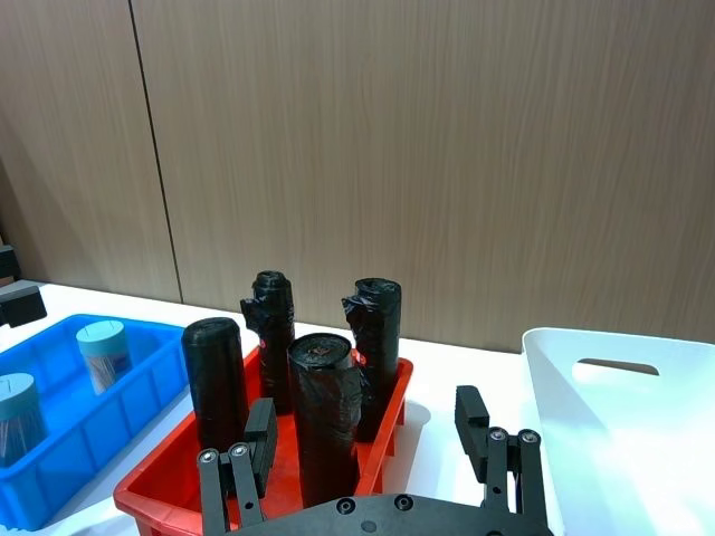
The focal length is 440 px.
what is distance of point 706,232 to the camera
approx. 0.489 meters
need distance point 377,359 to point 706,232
approx. 0.400 meters
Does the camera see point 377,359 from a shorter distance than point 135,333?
yep
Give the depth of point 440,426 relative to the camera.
approx. 0.480 meters
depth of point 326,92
approx. 0.563 meters
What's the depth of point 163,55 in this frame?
approx. 0.614 meters
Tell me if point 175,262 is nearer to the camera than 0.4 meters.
nope
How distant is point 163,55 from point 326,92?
approx. 0.250 meters
